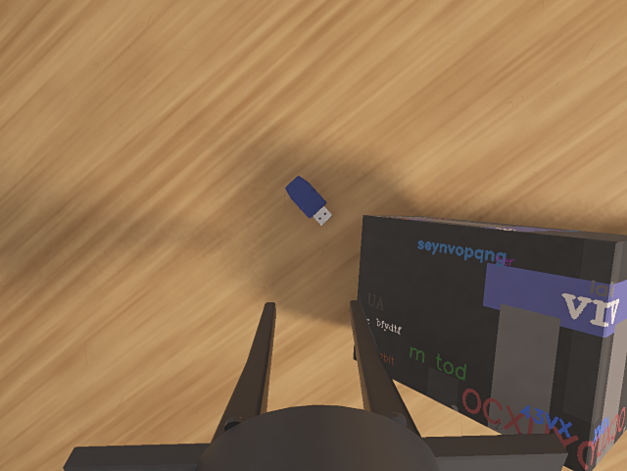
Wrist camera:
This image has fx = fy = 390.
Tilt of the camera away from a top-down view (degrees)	10°
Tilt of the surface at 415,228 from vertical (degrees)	48°
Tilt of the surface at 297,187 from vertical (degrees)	85°
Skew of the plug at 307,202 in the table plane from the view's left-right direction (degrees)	47°
